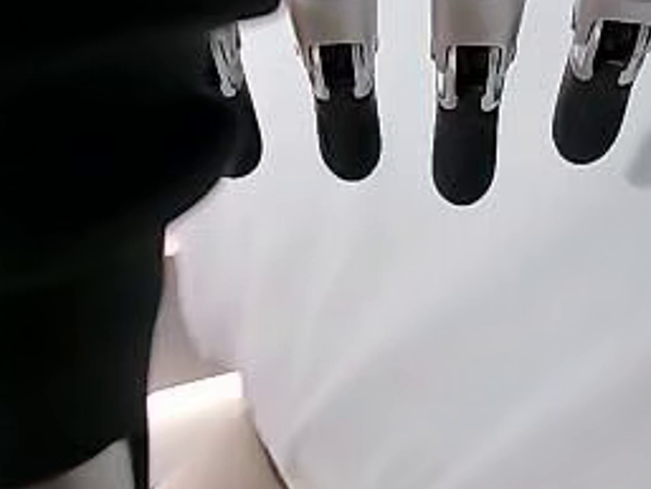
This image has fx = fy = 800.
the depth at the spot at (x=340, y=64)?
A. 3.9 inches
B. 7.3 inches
B
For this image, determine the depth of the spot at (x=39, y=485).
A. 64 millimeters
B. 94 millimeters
A
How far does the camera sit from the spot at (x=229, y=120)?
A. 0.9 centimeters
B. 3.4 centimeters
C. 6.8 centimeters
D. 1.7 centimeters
C
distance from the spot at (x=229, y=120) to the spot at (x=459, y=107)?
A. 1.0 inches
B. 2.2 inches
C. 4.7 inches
C
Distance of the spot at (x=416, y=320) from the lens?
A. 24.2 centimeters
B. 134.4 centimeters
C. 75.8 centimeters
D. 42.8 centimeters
D
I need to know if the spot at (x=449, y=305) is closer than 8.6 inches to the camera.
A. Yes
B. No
B
